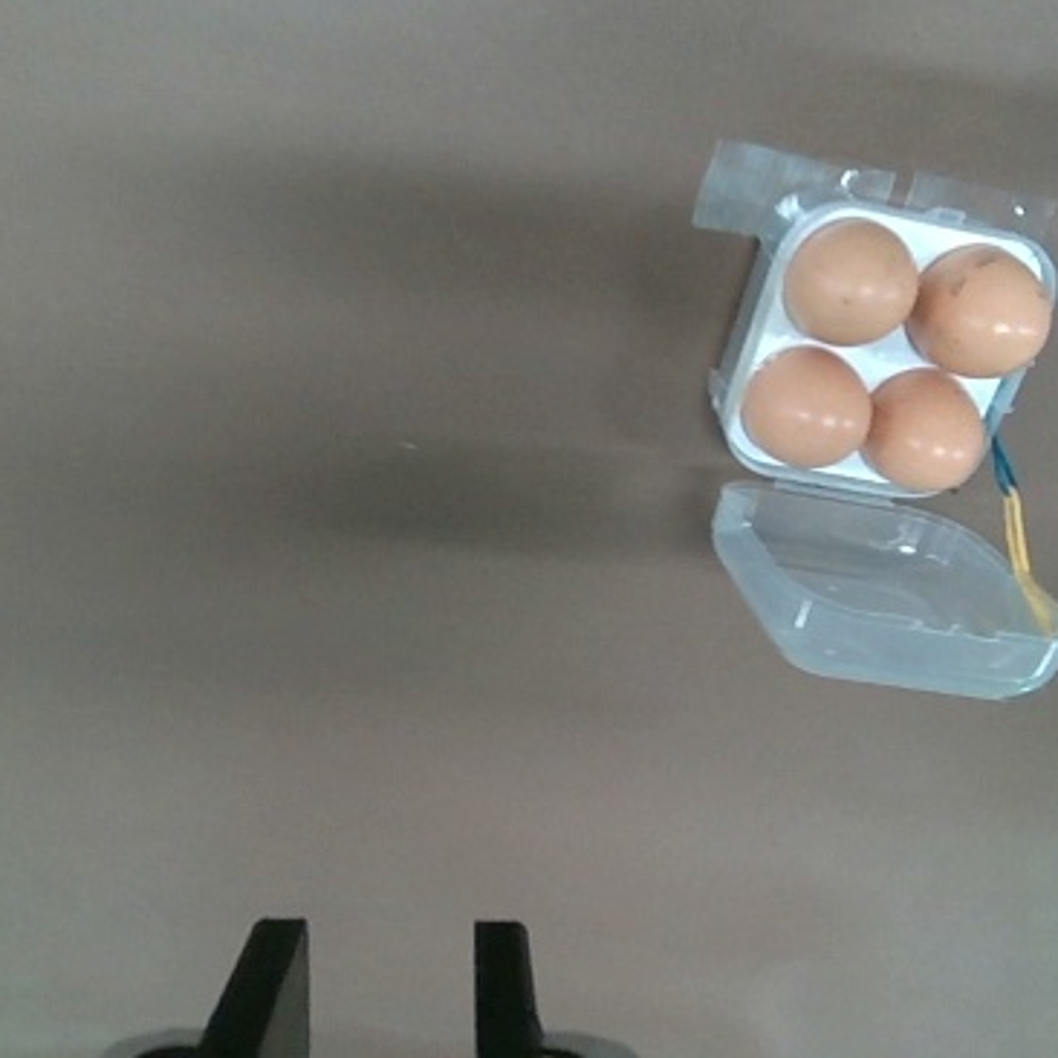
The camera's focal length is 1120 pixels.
I need the width of the smooth orange-brown egg near (807, 400). (Unit: centimetres) 4.3
In this picture, how far from the camera is the smooth orange-brown egg near (807, 400)? (Unit: centimetres) 38.3
